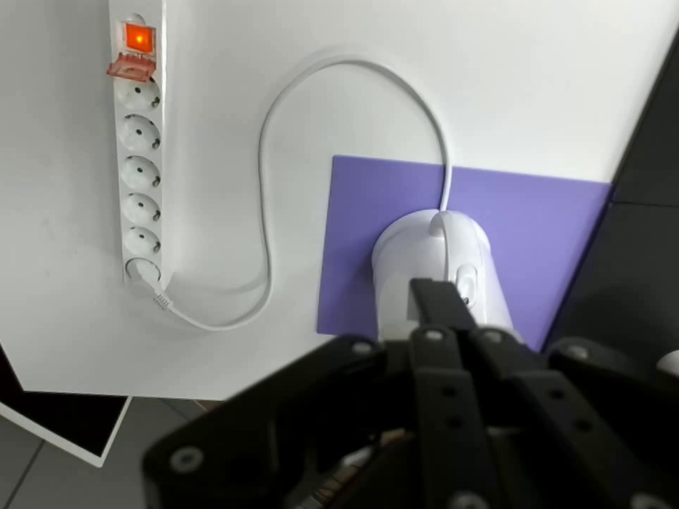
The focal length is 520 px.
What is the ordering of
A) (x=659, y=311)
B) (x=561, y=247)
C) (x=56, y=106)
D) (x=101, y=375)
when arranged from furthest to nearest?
(x=101, y=375), (x=659, y=311), (x=561, y=247), (x=56, y=106)

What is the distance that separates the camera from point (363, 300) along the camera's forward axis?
2.123ft

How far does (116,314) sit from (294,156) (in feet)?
1.103

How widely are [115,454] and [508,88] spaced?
138.5 centimetres

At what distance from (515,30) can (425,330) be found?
415 mm

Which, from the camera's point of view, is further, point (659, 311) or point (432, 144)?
point (659, 311)

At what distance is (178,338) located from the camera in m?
0.700

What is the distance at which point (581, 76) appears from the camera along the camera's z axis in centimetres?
47.9

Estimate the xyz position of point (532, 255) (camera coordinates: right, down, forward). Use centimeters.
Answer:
(22.1, 0.2, 59.6)

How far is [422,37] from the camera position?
0.467 meters

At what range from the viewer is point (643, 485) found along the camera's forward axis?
0.238 ft

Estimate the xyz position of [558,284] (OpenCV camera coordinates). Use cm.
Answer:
(26.1, 3.6, 62.0)

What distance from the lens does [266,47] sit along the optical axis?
0.478 m

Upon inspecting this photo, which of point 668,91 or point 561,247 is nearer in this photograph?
point 668,91

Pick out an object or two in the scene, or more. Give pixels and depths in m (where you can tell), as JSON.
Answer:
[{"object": "kettle", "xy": [406, 265], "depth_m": 0.501}, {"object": "extension cord", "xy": [145, 146]}, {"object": "clear red cover", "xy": [132, 67]}]

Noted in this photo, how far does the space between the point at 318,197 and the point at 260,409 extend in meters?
0.477

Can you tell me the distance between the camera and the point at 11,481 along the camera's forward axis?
1.174 metres

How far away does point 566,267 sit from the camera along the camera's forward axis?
60.5 cm
